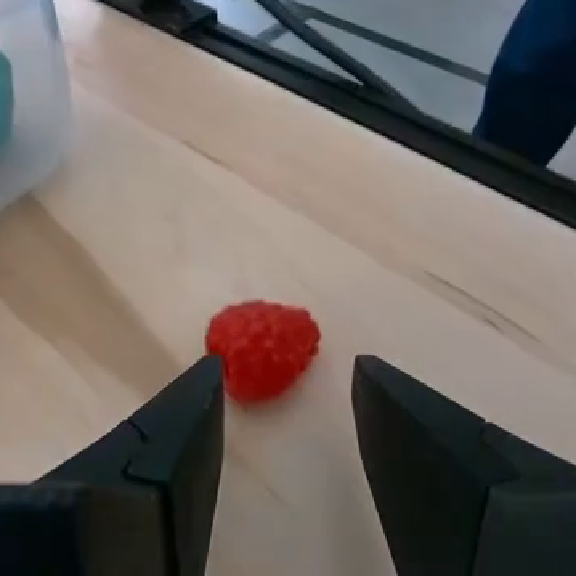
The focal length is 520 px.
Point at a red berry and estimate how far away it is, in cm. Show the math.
Location: (263, 334)
Edges: (244, 302), (286, 387)
Apparent size = √((286 - 244)² + (387 - 302)²) = 95 px
Physical size ≈ 2.3 cm
Distance = focal length × physical size / apparent size = 520 × 2.3 / 95 = 12.6 cm
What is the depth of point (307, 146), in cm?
18.8
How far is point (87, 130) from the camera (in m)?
0.196
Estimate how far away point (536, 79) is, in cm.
79.4
